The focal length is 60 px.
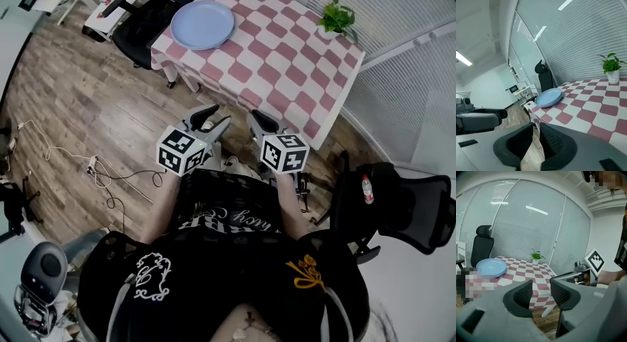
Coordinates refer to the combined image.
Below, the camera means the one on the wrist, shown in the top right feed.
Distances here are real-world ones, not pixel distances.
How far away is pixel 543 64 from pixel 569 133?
3.419ft

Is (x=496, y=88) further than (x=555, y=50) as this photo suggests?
Yes

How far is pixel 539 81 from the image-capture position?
1.532 metres

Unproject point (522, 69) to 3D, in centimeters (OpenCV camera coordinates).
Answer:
(-63.2, -53.7, 202.1)

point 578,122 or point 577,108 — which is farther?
point 577,108

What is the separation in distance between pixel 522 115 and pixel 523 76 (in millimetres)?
1406

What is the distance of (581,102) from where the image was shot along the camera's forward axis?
0.353 metres

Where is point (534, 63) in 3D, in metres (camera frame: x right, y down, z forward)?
(-0.137, -0.462, 1.306)

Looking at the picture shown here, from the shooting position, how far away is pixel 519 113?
2.216 meters

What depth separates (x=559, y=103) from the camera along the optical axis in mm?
452

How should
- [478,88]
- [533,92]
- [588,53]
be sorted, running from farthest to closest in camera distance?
[478,88], [533,92], [588,53]

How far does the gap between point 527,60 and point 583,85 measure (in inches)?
52.96

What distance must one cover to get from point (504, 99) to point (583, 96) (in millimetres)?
3923

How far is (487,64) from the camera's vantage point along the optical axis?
303.4 cm

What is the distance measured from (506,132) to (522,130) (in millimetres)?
24

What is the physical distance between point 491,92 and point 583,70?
4200mm

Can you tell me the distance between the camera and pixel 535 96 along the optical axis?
132.1 centimetres

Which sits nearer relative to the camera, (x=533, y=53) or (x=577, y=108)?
(x=577, y=108)

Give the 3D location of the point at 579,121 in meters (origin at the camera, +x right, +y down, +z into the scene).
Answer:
(0.173, 0.156, 0.236)

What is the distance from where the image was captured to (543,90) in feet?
3.918

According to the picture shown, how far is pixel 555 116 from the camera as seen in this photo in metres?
0.339

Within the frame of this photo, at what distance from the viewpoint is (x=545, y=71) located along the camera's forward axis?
96.3cm

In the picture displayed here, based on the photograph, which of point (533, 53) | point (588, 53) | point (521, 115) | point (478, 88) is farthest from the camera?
point (478, 88)
